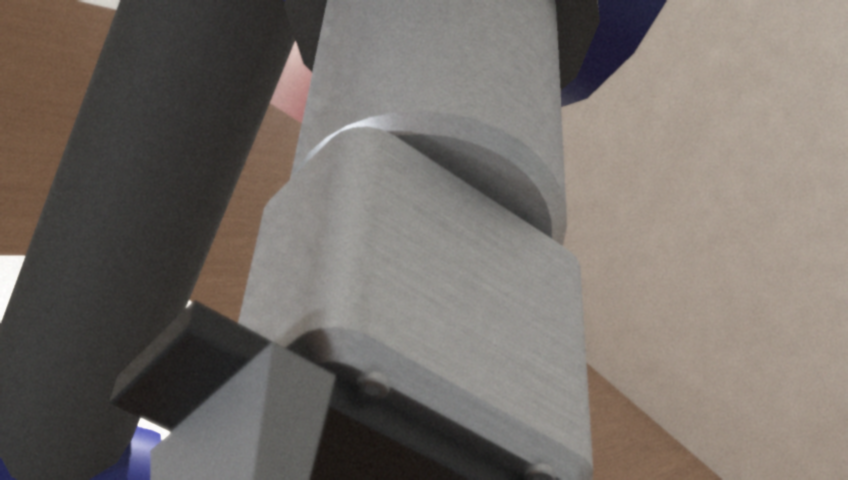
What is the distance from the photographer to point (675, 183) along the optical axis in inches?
155.86

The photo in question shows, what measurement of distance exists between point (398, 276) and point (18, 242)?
2.965m

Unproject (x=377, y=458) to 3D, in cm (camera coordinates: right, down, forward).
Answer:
(-0.7, 3.4, 17.9)

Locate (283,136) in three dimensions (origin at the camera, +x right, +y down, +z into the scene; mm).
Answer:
(-641, -472, 5304)

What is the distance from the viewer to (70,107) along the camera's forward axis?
14.005 ft

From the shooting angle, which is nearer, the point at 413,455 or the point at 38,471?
the point at 413,455

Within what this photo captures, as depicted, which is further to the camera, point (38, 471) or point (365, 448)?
point (38, 471)

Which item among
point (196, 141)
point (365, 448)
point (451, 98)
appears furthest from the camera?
point (196, 141)

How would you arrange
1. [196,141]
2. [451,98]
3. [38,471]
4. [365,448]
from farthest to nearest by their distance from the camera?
[38,471] → [196,141] → [451,98] → [365,448]

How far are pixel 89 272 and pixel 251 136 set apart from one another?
0.093 metres

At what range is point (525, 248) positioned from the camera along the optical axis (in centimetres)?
21.6

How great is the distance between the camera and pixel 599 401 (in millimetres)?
3788

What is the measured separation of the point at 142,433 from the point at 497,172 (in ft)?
1.369

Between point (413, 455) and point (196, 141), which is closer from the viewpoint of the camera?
point (413, 455)

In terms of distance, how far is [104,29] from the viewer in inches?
226.76

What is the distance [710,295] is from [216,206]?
11.166 ft

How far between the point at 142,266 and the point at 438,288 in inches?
13.63

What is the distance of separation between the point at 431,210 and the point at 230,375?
0.052 meters

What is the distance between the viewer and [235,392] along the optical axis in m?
0.164

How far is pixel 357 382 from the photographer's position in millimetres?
174

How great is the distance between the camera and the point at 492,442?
0.604 feet

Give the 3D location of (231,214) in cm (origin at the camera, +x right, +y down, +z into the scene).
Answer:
(-65.0, -8.6, 392.7)

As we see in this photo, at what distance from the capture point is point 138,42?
0.490 meters
